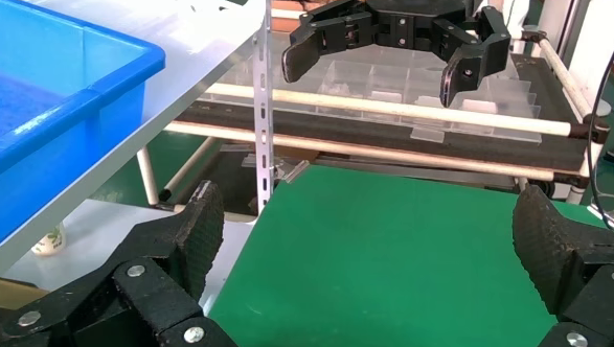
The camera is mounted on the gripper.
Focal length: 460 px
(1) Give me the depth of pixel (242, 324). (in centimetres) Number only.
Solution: 60.3
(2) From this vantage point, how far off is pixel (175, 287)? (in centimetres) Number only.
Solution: 10.4
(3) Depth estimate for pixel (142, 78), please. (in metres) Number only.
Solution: 0.349
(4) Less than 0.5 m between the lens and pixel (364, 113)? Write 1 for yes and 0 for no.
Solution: 0
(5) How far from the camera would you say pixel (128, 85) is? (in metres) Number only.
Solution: 0.334
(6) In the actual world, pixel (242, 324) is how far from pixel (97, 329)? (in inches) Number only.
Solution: 20.8
